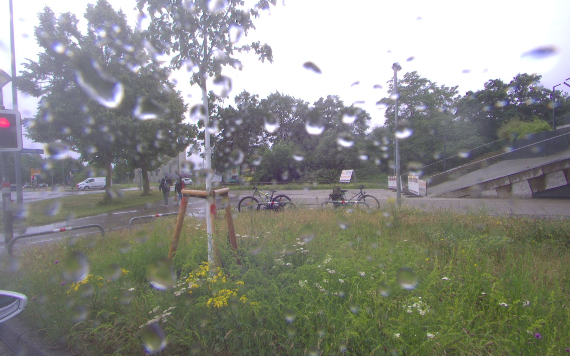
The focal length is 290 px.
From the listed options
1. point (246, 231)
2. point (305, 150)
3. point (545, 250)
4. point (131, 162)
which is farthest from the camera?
point (305, 150)

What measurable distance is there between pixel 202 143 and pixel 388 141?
101 ft

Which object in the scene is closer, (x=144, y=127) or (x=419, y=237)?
(x=419, y=237)

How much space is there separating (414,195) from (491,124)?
25.7m

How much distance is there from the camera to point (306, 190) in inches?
1137

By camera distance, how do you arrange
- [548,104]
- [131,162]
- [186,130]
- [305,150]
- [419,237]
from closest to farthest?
[419,237]
[131,162]
[186,130]
[548,104]
[305,150]

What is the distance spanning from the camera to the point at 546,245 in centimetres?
473

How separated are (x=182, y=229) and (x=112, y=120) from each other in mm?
10992

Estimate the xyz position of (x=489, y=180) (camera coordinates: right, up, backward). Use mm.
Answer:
(9707, 135, -13822)

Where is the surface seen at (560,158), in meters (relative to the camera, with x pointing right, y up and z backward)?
(12.08, 1.05, -12.79)

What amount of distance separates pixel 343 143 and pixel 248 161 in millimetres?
15617

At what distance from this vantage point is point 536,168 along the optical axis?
12687 millimetres

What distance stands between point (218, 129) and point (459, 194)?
4209 centimetres

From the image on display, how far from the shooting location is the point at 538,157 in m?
15.1

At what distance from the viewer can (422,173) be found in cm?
4039

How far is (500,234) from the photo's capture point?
446 centimetres

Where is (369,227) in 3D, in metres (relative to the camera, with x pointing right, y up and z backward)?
(1.78, -0.90, -6.12)

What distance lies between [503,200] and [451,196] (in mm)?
2255

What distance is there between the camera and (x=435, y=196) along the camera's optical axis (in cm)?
1498

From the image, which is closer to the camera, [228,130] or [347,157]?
[347,157]

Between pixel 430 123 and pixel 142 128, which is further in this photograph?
pixel 430 123

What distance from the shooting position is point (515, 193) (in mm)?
13135

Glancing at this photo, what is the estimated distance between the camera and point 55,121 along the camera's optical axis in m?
14.3
